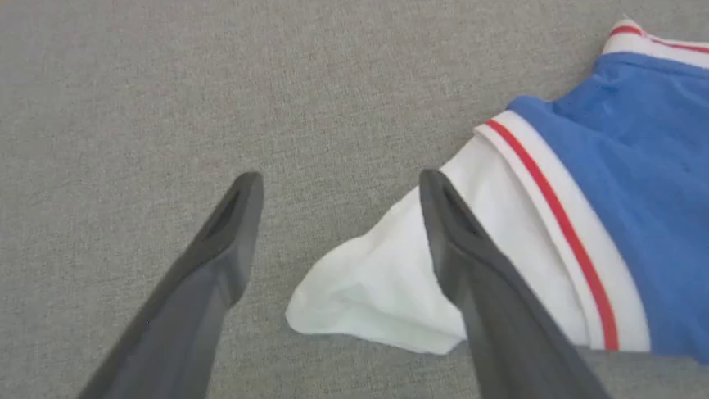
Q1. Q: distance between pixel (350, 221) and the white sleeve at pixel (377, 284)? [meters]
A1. Around 0.037 meters, point to point.

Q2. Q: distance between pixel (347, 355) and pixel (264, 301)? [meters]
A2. Around 0.043 meters, point to point.

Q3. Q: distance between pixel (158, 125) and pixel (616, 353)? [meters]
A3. Around 0.244 meters, point to point.

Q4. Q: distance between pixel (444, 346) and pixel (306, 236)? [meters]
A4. Around 0.075 meters, point to point.

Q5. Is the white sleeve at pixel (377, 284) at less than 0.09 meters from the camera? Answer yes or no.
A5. no

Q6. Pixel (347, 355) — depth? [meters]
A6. 0.175 meters.

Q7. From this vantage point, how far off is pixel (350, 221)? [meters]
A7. Looks like 0.190 meters.

